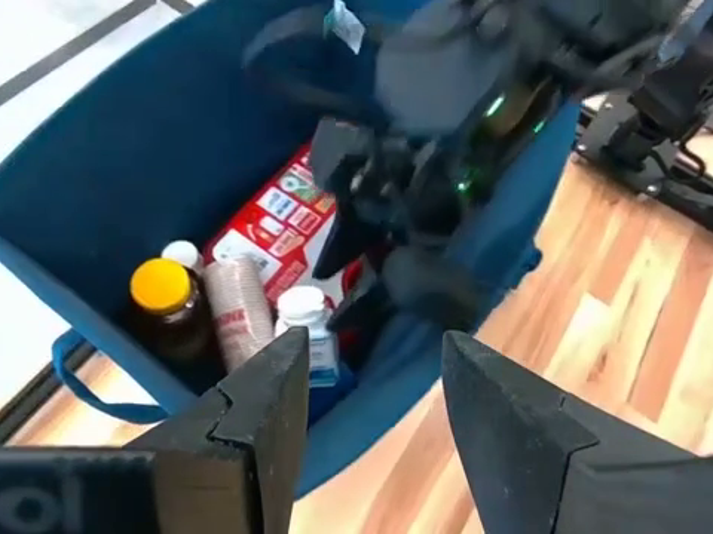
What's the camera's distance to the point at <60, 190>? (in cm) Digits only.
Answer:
33.9
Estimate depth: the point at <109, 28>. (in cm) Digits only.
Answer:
198.2
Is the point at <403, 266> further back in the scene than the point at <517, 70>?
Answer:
yep
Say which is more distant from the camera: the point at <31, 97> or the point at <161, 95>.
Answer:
point at <31, 97>
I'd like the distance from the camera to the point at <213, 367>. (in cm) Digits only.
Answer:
47.9
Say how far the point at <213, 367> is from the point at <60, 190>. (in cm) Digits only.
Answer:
22.1
